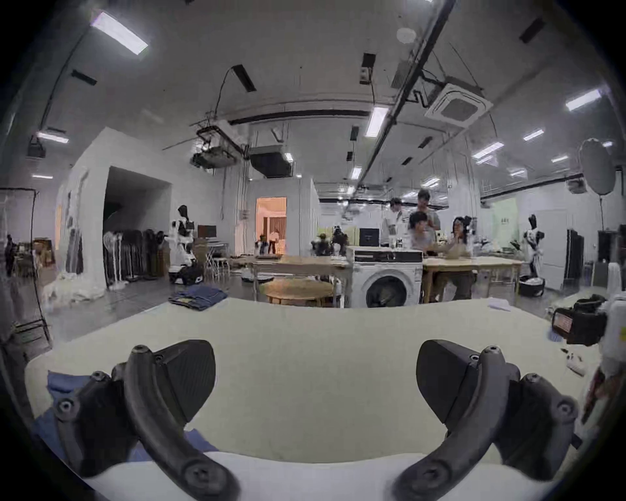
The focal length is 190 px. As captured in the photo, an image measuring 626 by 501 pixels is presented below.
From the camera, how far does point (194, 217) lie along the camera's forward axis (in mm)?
4572

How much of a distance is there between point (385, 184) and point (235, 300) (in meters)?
8.747

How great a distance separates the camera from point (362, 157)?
25.916 ft

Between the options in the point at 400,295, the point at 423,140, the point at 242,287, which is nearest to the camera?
the point at 400,295

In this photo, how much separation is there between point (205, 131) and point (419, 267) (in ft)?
16.833

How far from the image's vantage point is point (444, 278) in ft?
6.195

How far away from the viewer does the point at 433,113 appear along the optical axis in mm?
2273

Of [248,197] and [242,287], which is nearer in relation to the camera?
[242,287]

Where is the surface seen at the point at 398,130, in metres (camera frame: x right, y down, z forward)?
(3.244, -4.601, 5.670)

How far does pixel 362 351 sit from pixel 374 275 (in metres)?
0.908

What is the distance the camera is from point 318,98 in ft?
11.132

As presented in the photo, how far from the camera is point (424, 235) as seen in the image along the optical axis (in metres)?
2.077

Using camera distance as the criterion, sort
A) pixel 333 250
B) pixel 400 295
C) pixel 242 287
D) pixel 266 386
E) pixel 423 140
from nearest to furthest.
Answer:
1. pixel 266 386
2. pixel 400 295
3. pixel 333 250
4. pixel 242 287
5. pixel 423 140

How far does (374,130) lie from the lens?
350.2 centimetres

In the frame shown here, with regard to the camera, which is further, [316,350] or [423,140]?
[423,140]

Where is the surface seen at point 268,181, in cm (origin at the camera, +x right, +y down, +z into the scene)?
(-160.4, -248.7, 621.5)

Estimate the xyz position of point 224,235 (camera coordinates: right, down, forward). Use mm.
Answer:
(-2931, -509, 5644)

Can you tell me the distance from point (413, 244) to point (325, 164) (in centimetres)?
711.3

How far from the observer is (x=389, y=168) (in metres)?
7.894

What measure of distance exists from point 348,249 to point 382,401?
1365mm

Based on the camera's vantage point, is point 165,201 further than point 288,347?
Yes

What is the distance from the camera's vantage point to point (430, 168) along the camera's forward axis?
6.433m

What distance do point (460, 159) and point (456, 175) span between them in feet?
2.395
